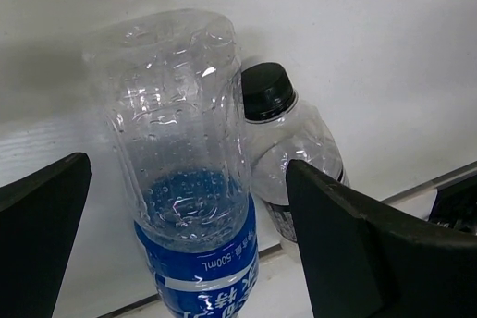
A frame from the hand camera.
Question: the small black cap at (267, 88), width
[meters]
Answer: About 0.026 m.

Question: Let me know the depth of the small black cap at (267, 88). [meters]
Answer: About 0.180 m.

